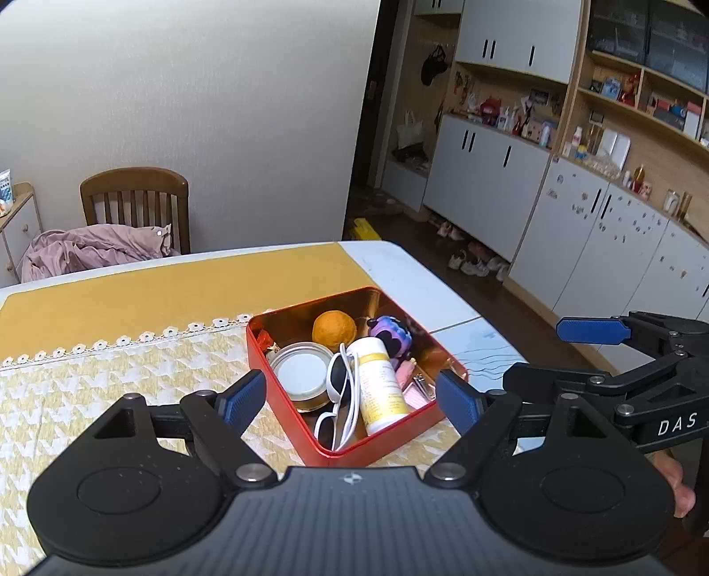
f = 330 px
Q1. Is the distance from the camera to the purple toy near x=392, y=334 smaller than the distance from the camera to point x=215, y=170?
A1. Yes

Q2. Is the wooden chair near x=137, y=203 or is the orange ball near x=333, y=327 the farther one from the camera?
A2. wooden chair

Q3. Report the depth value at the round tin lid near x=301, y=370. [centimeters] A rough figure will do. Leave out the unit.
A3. 33

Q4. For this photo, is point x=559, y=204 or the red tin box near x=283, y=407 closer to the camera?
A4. red tin box near x=283, y=407

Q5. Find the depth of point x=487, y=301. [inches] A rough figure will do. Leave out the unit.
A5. 76

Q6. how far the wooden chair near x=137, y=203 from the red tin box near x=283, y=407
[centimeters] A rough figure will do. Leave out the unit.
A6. 101

